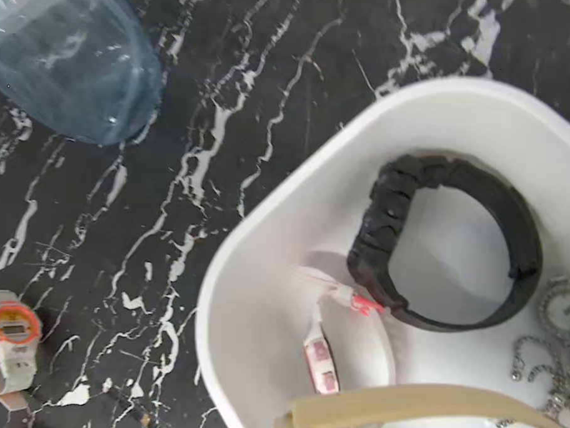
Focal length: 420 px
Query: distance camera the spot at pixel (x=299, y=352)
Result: 218 millimeters
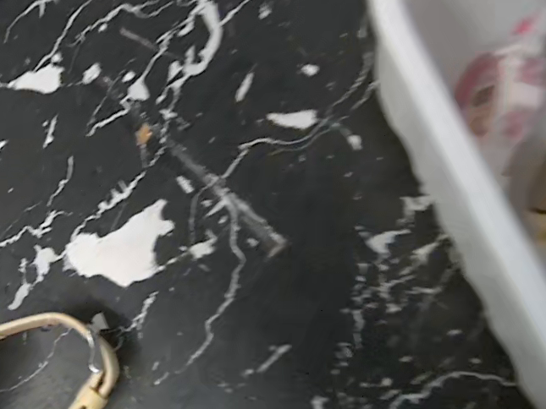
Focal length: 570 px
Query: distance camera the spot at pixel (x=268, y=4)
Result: 219 millimeters
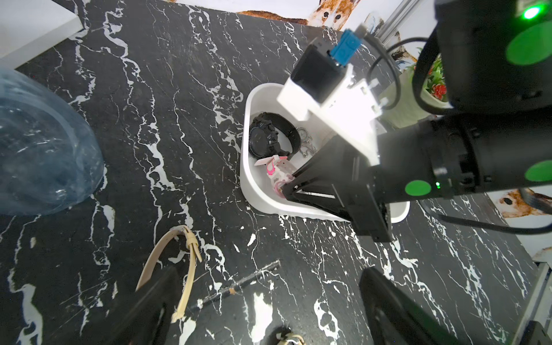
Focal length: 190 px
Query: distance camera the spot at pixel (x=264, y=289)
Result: 216 millimeters
